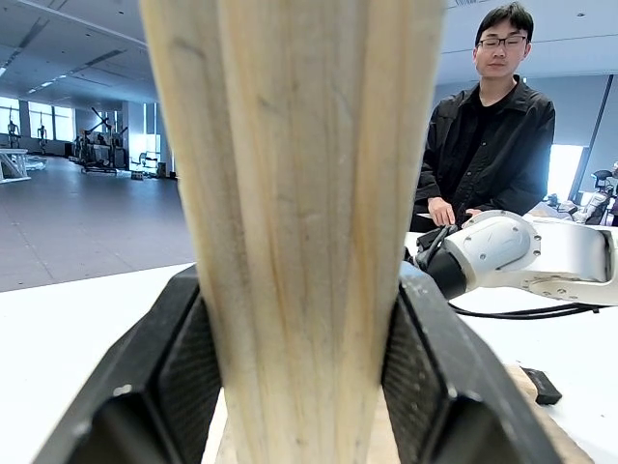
<question>am i right that the point at <537, 108> is further from camera than the point at <116, 348>
Answer yes or no.</question>
<answer>yes</answer>
<question>Camera-to-point at <351, 363> range (centimetres)? Answer in a sentence.</question>
<answer>It's about 7.2 cm away.</answer>
<question>Find the real distance, not the image one, between the point at <266, 161> and the point at <492, 220>. (Unit: centimetres) Answer in a sentence.</question>
<answer>I'd say 28.3 cm.</answer>
<question>depth from camera for the point at <471, 148>
(Unit: centimetres) Tell me briefly.</question>
<answer>Looks like 118.0 cm.</answer>
<question>How far back from the lens is the point at <492, 220> (centimetres)? Answer in a sentence.</question>
<answer>I'd say 27.4 cm.</answer>
<question>For this image, determine the depth of the point at <266, 161>. (Unit: centimetres) Answer in a sentence.</question>
<answer>The point at <266, 161> sits about 5.6 cm away.</answer>
